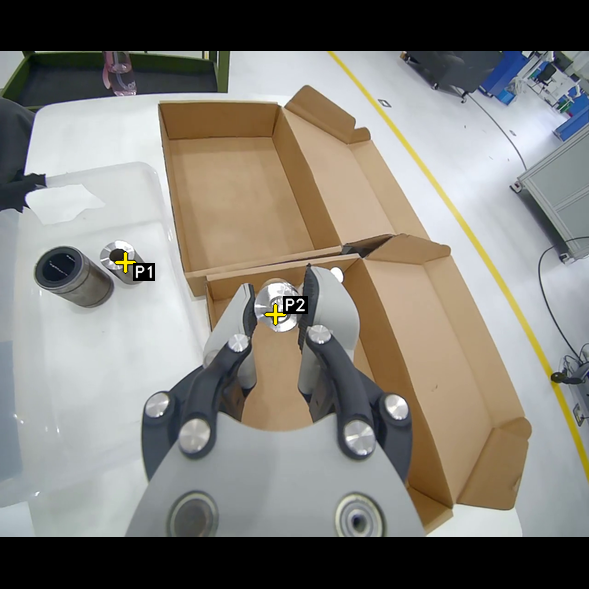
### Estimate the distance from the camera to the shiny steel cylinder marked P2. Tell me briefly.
Roughly 11.5 centimeters.

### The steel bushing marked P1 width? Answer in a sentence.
My estimate is 3.7 centimeters.

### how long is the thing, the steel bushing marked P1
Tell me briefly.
Somewhere around 6.2 centimeters.

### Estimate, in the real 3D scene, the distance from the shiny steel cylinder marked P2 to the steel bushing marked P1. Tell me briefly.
Somewhere around 24.2 centimeters.

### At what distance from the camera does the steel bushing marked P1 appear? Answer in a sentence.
The depth is 25.9 centimeters.

